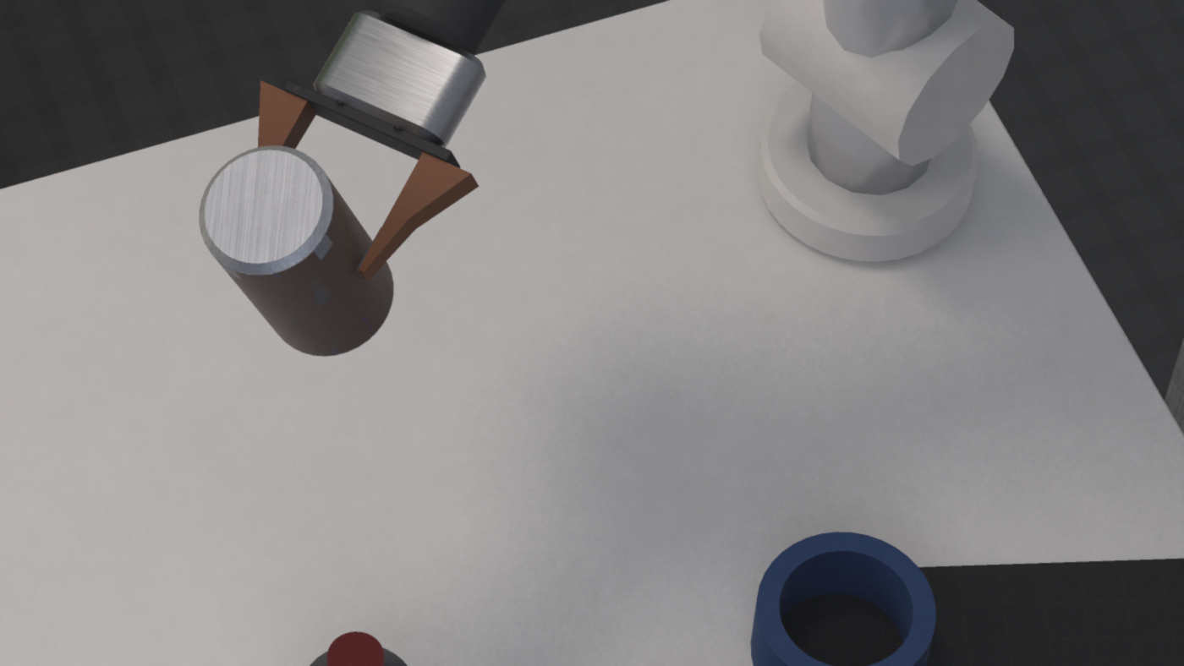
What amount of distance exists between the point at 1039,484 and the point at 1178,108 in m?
1.31

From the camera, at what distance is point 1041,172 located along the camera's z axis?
10.431 ft

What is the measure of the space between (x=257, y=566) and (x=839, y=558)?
0.34 meters

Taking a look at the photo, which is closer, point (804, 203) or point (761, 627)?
point (761, 627)

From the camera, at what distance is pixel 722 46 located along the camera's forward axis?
7.155ft

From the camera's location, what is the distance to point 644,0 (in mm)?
3286

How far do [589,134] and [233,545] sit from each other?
37.3 cm

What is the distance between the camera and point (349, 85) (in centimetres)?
164.7

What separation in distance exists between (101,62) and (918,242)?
1.35 m

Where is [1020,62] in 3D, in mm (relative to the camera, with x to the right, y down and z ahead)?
(417, -263, 3256)

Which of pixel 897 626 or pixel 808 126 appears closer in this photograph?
pixel 897 626

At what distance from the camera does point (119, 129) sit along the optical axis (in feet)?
10.42

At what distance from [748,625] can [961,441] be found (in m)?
0.18

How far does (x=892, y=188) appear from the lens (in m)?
2.07

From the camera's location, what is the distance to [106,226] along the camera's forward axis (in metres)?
2.08

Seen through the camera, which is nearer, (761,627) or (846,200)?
(761,627)

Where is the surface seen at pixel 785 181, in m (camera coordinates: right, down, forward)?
(0.120, -0.094, 2.075)

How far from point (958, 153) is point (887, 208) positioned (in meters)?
0.06

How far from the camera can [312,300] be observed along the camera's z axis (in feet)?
5.28

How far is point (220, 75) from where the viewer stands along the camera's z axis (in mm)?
3216

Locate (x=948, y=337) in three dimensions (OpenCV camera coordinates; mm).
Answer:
(219, 3, 2054)
